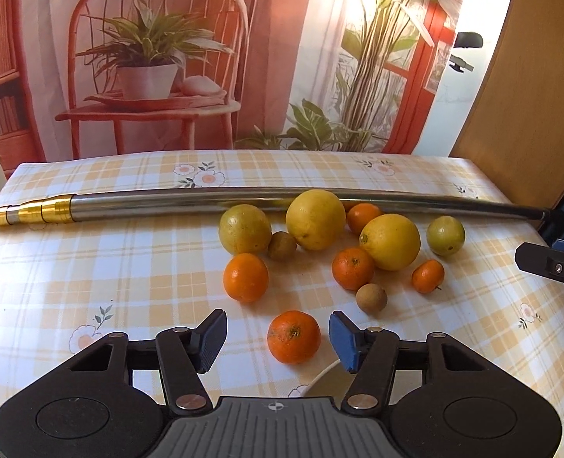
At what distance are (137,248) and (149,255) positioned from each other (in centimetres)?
1.6

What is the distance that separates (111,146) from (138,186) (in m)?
0.43

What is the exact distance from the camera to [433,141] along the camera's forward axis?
88.3 centimetres

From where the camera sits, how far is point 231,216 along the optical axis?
242 millimetres

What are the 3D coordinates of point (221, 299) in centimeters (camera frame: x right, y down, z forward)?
(-5.0, 5.7, 23.0)

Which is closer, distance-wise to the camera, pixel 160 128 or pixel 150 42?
pixel 150 42

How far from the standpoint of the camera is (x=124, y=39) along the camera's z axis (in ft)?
1.48

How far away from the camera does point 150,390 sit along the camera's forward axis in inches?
6.47

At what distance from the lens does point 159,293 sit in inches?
8.73

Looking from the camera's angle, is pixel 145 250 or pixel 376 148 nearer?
pixel 145 250

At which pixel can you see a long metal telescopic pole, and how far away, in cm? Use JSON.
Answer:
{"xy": [204, 203], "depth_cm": 28.0}

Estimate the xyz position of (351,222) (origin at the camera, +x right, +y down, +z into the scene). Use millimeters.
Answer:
(73, -7, 304)

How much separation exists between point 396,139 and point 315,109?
9.53 inches

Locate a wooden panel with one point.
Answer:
(535, 101)

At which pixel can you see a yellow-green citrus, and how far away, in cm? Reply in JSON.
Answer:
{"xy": [245, 229], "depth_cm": 23.8}

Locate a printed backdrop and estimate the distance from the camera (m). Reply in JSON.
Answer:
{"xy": [166, 62], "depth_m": 0.517}

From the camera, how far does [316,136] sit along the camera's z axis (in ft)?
2.35

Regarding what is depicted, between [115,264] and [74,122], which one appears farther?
[74,122]

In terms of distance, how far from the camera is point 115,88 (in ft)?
1.73

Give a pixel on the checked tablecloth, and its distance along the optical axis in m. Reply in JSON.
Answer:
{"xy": [86, 257], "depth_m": 0.231}

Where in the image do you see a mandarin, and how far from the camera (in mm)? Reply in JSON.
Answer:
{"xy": [294, 336], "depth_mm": 186}

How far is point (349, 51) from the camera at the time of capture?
0.56 meters

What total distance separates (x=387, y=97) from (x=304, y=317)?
0.65 m
